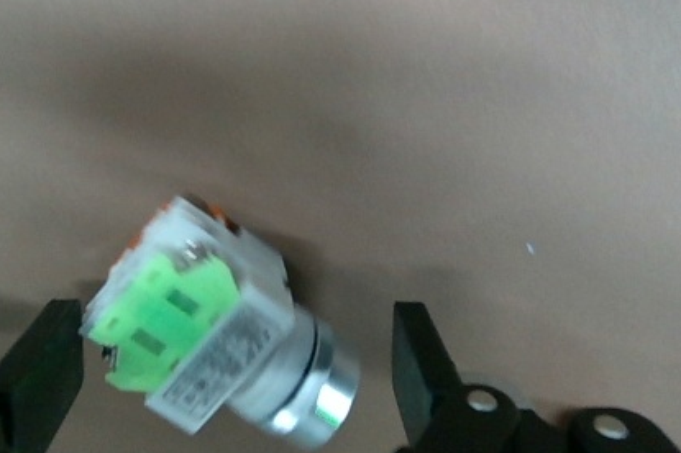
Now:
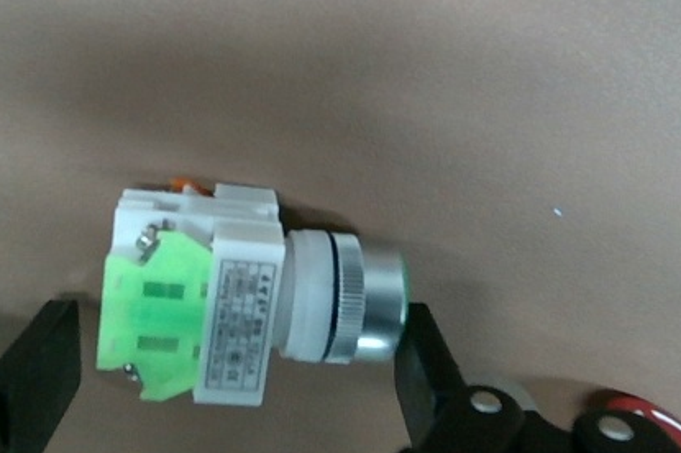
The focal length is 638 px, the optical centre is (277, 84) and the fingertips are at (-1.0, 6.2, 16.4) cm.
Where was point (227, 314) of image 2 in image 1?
[219, 347]
